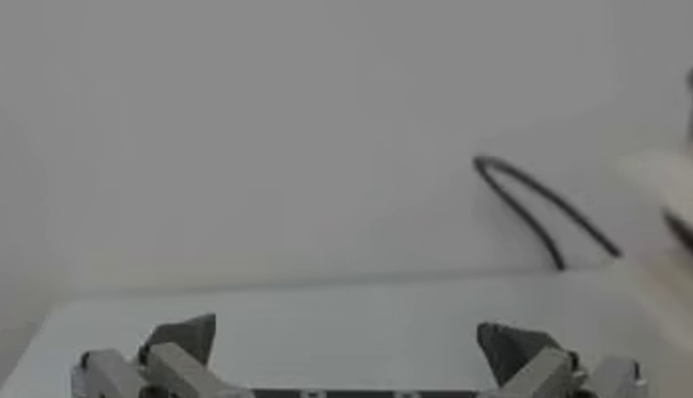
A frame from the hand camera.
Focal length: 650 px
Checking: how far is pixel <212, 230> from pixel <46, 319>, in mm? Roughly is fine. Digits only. 161
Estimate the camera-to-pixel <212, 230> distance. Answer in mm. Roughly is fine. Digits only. 563
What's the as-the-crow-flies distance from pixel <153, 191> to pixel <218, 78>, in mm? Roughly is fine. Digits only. 114
